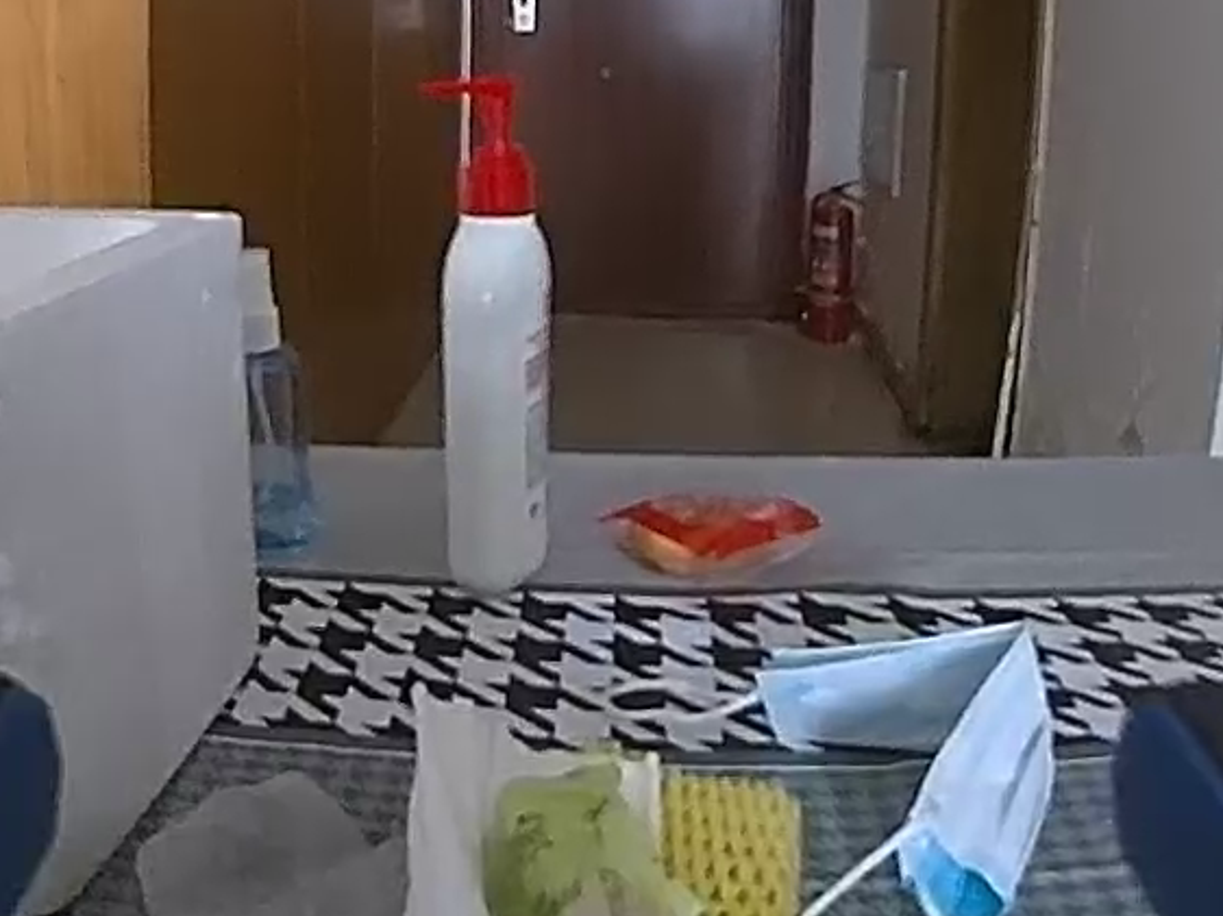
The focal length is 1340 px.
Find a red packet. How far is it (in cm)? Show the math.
Position in the image: (714, 529)
Endpoints: (614, 536), (817, 536)
Apparent size = 817 - 614 = 203 px
Actual size ≈ 8.4 cm
Distance from the camera = focal length * actual size / apparent size = 1340 * 8.4 / 203 = 55.4 cm
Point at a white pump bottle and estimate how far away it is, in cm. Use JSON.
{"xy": [497, 366], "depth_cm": 50.4}
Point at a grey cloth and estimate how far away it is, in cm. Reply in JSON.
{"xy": [268, 910], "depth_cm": 29.4}
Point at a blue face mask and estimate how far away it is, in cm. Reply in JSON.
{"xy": [993, 749], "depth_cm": 35.1}
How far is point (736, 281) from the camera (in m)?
4.084
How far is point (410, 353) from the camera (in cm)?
330.2
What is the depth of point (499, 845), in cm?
28.3
